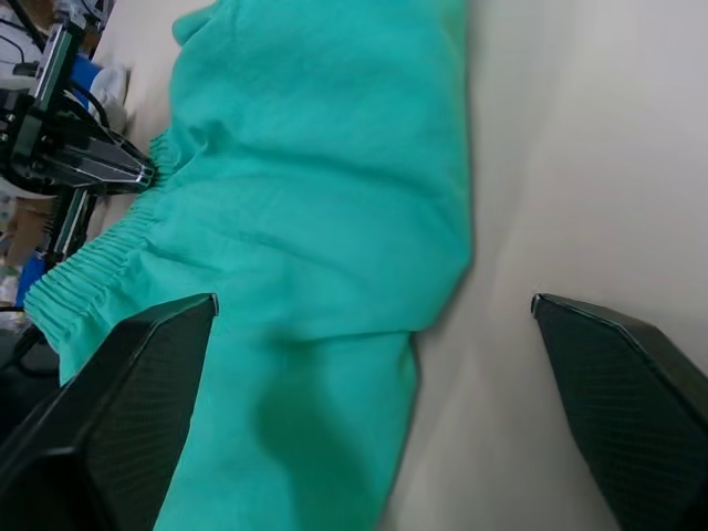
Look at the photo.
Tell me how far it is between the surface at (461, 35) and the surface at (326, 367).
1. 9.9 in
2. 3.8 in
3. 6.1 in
2
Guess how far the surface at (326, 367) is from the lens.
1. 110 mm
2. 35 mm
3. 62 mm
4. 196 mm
1
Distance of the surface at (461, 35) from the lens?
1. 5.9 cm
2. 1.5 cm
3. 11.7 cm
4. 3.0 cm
3
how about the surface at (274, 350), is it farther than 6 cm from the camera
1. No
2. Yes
2
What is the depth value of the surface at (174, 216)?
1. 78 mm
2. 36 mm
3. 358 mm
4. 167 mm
4
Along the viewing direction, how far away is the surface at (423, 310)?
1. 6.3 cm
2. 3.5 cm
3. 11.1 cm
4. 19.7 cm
3
